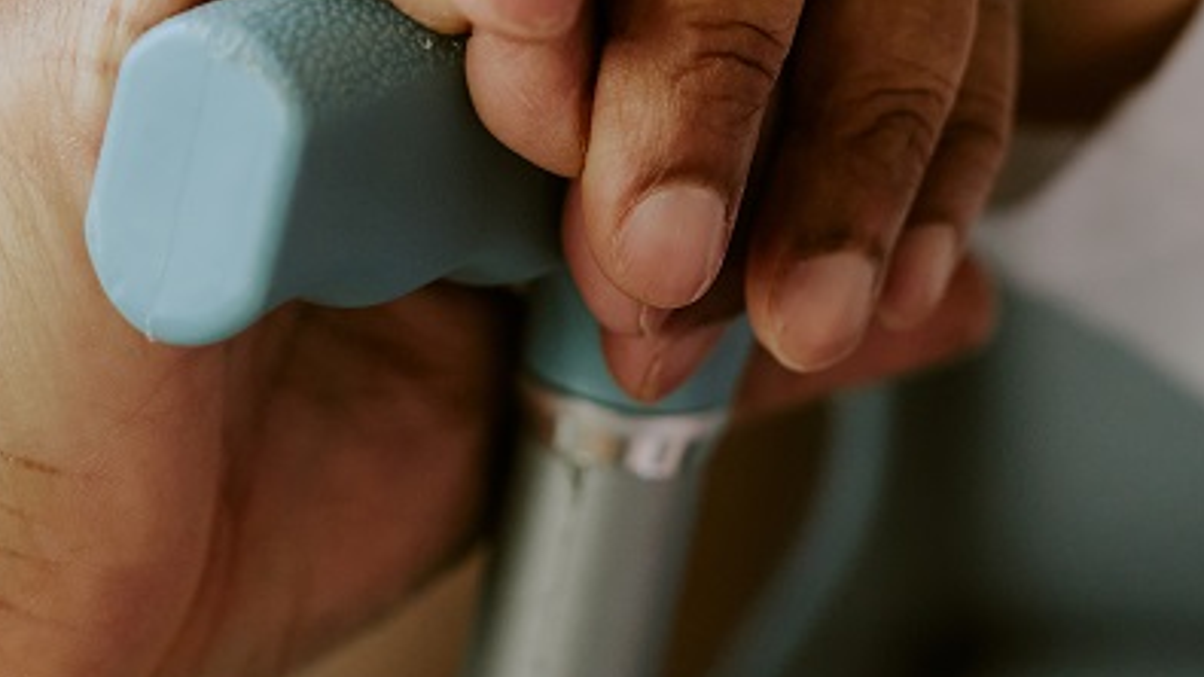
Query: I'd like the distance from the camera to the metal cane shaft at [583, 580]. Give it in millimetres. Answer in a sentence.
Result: The distance between the lens and the metal cane shaft at [583, 580] is 531 mm.
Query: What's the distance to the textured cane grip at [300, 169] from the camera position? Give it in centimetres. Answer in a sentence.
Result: From the lens, the textured cane grip at [300, 169] is about 43.2 cm away.
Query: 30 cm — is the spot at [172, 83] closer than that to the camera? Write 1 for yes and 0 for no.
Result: 0
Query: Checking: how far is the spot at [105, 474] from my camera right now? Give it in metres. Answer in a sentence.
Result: The spot at [105, 474] has a depth from the camera of 0.504 m.
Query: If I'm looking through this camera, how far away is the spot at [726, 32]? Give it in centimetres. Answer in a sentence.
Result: The z-distance from the camera to the spot at [726, 32] is 47.0 cm.
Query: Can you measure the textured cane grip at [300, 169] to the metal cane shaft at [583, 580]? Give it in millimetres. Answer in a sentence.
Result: The actual distance between the textured cane grip at [300, 169] and the metal cane shaft at [583, 580] is close to 125 mm.
